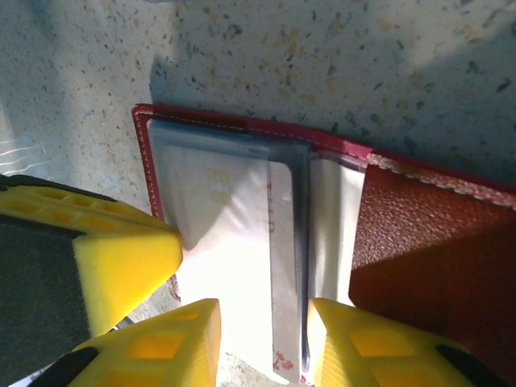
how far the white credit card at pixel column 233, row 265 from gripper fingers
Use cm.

Distance is 2.5 cm.

